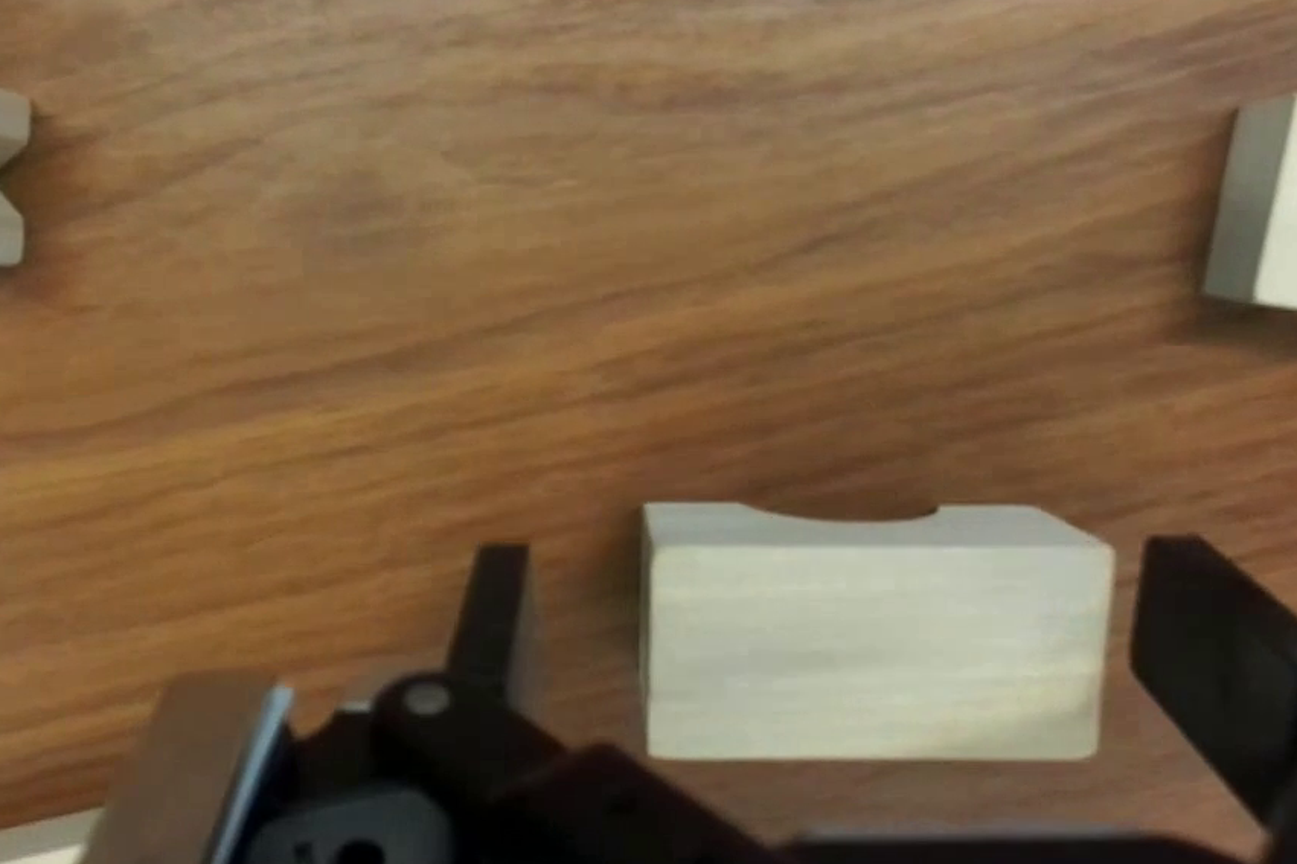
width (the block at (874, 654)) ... 3.3 cm
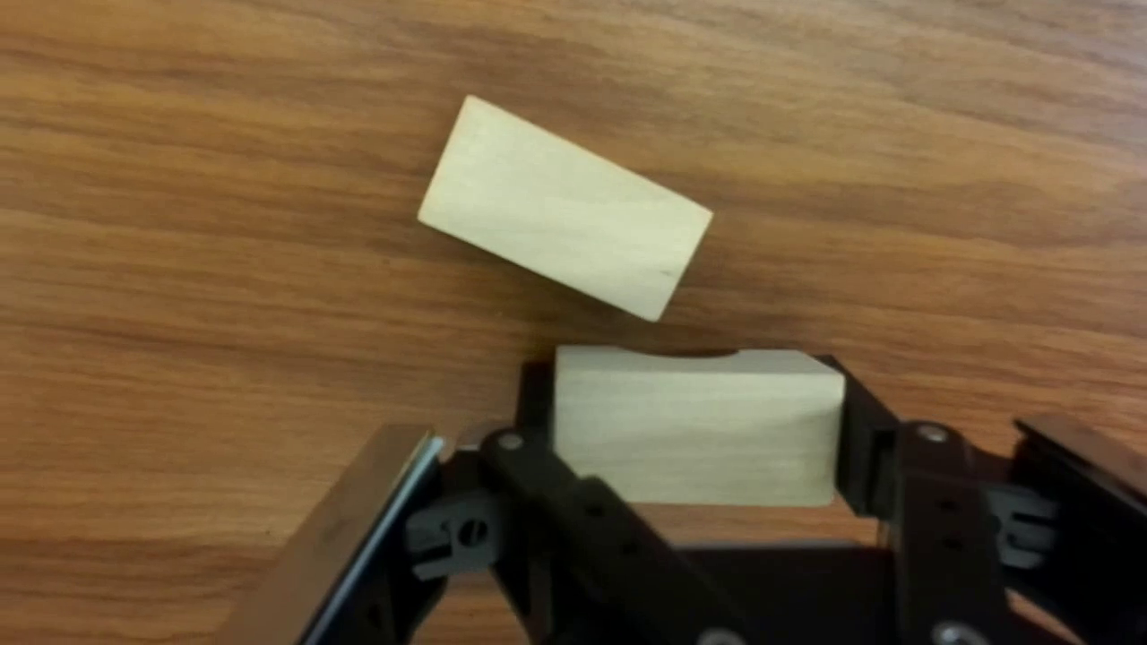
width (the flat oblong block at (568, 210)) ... 3.0 cm
